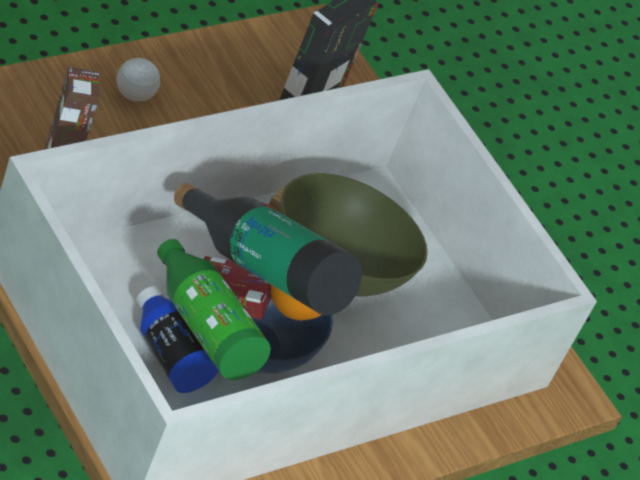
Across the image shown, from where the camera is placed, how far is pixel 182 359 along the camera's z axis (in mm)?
2763

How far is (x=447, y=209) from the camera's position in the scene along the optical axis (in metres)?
3.055

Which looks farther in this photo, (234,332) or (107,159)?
(107,159)

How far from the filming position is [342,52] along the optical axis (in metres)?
3.113

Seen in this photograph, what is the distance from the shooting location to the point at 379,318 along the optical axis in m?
2.968

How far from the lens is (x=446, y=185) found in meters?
3.046

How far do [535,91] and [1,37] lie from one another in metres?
1.095

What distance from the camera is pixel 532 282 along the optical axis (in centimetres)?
293.5

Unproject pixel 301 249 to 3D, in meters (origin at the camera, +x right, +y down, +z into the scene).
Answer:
(-0.021, 0.011, 2.649)

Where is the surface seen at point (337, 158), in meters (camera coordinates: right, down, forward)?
(0.023, -0.106, 3.076)

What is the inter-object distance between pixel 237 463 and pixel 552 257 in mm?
481

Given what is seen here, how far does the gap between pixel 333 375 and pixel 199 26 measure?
6.867 feet

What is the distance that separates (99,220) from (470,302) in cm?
49.0

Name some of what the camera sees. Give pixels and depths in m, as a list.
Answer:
- ball (138, 79): 3.061 m

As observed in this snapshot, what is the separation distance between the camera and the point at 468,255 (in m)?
3.037

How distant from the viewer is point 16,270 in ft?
9.145

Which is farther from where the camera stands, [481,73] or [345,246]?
[481,73]

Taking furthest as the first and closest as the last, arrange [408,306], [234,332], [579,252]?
[579,252]
[408,306]
[234,332]
